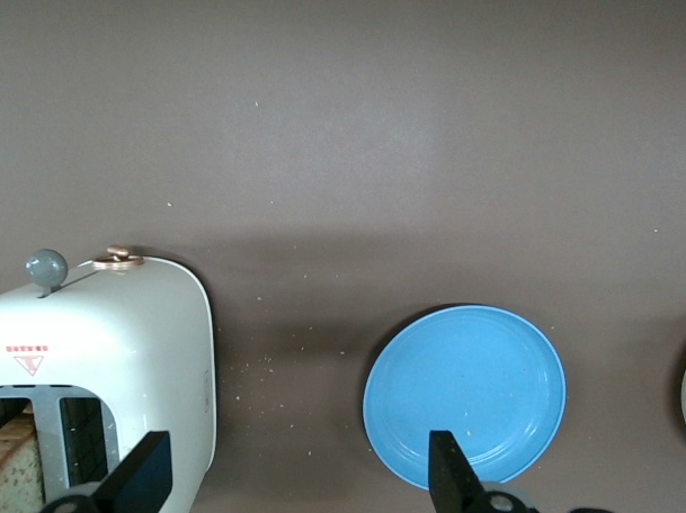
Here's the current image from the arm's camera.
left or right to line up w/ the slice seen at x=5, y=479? left
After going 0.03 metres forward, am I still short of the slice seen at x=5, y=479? yes
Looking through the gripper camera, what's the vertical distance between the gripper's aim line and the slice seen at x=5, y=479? 0.060 metres down
